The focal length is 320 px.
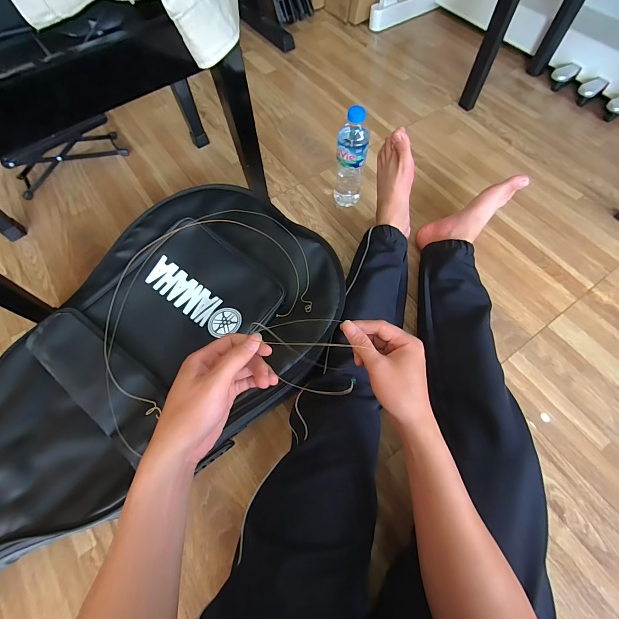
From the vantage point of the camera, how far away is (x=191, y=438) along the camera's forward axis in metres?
0.272

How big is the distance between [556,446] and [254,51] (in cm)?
135.9

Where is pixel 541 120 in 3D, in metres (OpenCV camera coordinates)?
(0.647, -0.526, 0.883)

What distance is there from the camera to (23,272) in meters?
0.707

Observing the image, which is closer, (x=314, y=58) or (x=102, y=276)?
(x=102, y=276)

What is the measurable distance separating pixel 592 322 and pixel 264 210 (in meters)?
0.663

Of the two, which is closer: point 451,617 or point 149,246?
point 451,617

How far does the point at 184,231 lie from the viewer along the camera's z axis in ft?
1.826

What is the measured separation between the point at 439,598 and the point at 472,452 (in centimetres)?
16.2

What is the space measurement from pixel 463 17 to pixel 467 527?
4.841ft

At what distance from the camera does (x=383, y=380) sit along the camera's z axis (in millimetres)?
337

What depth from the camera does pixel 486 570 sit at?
29.7 cm

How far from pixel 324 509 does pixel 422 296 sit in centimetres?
39.8

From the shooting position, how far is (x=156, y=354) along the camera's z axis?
0.482 meters

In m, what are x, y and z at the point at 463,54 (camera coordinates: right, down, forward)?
(0.496, -0.818, 1.018)

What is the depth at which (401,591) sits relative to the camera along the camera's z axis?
1.340 feet

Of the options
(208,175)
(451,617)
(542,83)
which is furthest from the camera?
(542,83)

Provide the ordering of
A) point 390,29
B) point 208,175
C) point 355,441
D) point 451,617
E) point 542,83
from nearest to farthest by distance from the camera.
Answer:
point 451,617
point 355,441
point 208,175
point 542,83
point 390,29

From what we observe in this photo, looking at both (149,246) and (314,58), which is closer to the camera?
(149,246)

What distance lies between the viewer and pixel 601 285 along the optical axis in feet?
2.125

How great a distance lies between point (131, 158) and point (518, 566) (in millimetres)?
1108

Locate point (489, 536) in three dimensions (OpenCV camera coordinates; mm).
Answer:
(180, 227, 317)

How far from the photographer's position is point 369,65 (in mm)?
1022
